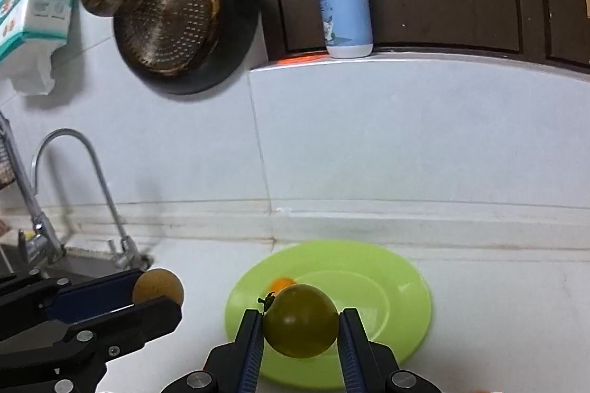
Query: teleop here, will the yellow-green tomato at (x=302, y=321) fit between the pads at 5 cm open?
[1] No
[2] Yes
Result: 2
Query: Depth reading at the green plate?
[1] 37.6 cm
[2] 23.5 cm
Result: 1
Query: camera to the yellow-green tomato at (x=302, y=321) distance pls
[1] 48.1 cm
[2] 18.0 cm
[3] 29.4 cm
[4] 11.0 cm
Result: 4
